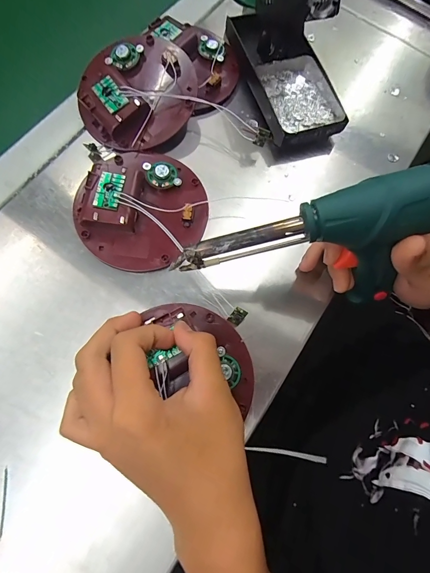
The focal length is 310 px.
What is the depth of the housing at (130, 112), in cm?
31.0
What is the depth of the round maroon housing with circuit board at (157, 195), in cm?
27.9
